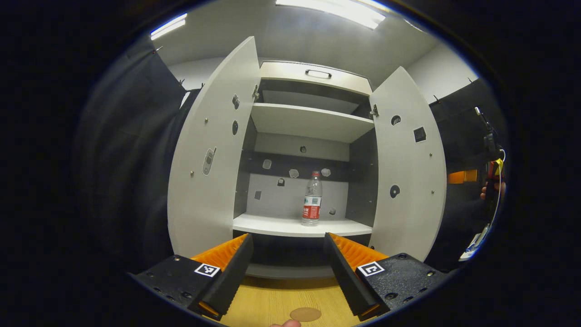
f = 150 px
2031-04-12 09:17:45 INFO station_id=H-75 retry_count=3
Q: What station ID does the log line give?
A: The station ID in the log line is H-75.
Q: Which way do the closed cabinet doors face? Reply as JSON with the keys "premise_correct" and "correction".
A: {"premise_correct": false, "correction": "The cabinet doors are open, not closed."}
Q: Give me the depth of point 341,96. No need to be exact.
A: 21 in
Q: Quick check: how far is point 341,96 from the drawer at 317,75? No need to be exact.
A: 6 in
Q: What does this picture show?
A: A fisheye view past two gripper jaws shows an open cabinet with a bottle standing on one of its shelves.
Q: depth from camera for point 201,74
No need to be exact.
A: 43 in
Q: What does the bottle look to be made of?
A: Clear plastic
Q: Point 174,114 closer than the drawer at 317,75?
A: nope
